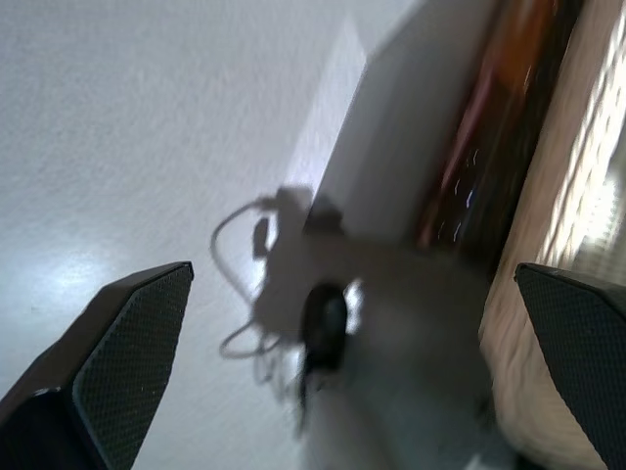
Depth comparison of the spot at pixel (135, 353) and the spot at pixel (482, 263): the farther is the spot at pixel (482, 263).
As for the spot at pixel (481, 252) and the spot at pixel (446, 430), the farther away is the spot at pixel (446, 430).
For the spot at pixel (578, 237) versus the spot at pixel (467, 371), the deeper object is the spot at pixel (467, 371).
